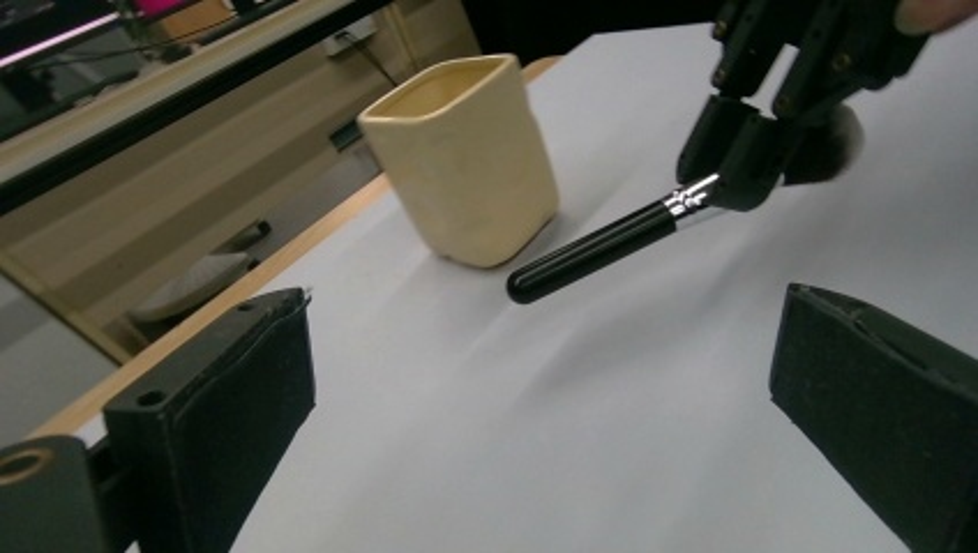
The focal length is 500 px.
Prompt: Tell me the width of the cup located at x=462, y=155 in the real world. Give it in meters. No need to be exact. Number only.
Response: 0.10

Prompt: Of the cup located at x=462, y=155 and the brush located at x=600, y=245, which lies nearer to the camera?
Response: brush

Prompt: Say how far the brush located at x=600, y=245 is from the cup located at x=462, y=155. Give it in meters. No need to be exact. Number only.
Response: 0.10

